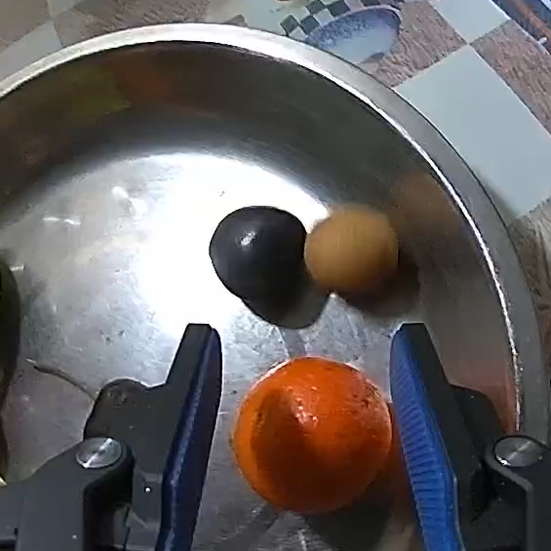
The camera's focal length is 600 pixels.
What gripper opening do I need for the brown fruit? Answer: 2.7cm or so.
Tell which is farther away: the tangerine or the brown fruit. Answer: Looks like the brown fruit.
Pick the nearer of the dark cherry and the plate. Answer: The dark cherry, by the look of it.
